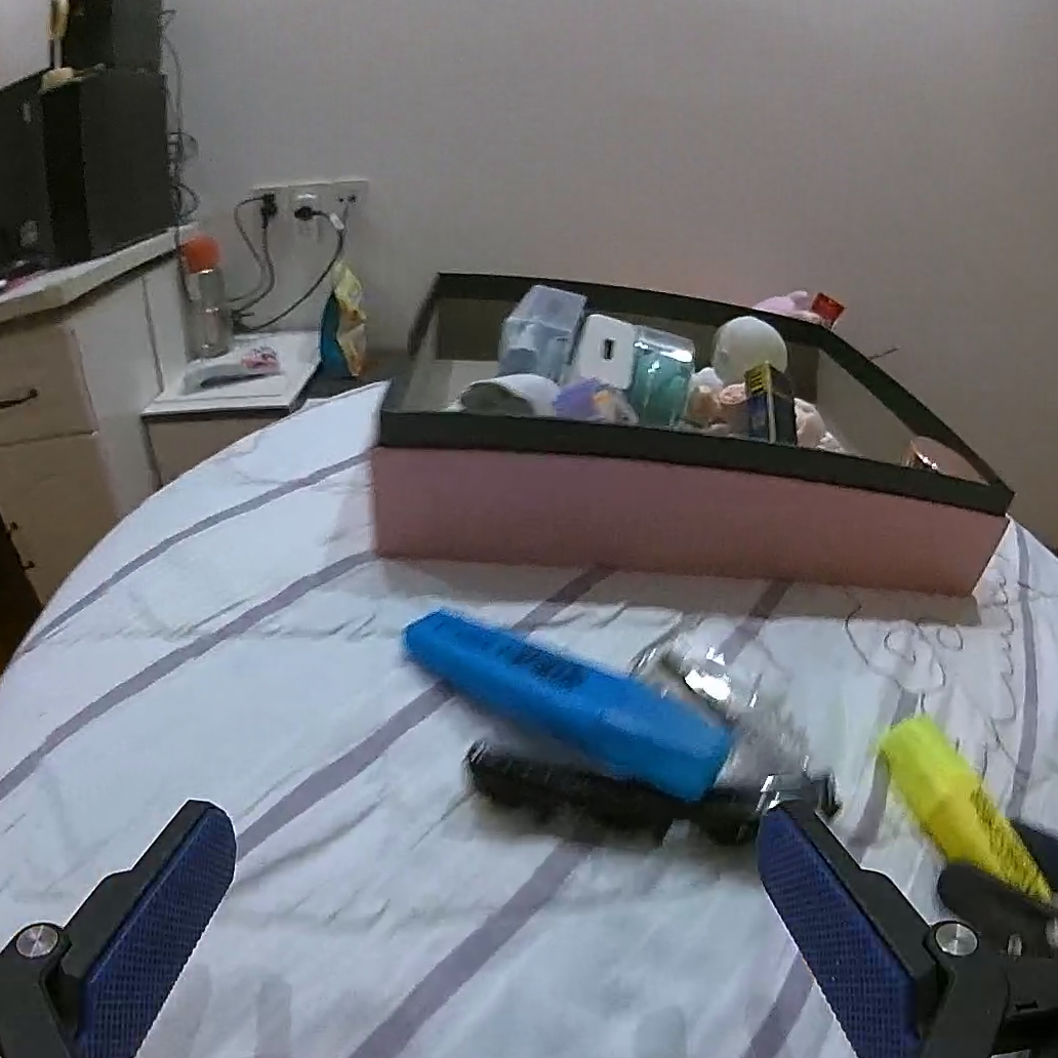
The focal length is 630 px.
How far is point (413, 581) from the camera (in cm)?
22.2
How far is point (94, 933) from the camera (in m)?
0.065
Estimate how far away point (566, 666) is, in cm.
16.6
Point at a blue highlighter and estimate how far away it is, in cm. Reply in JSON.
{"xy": [621, 723], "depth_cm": 14.7}
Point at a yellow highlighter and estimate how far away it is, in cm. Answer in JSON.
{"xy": [946, 797], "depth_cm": 14.6}
